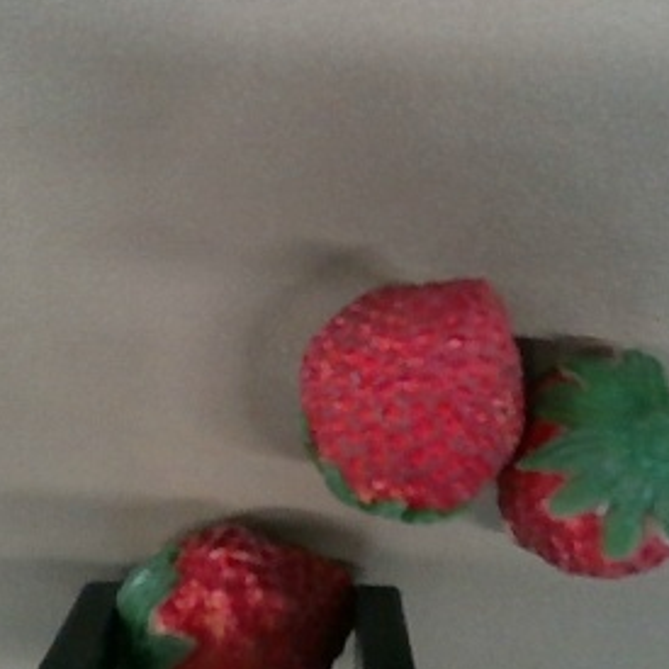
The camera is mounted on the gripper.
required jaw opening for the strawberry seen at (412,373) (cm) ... 2.9
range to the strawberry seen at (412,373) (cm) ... 12.0
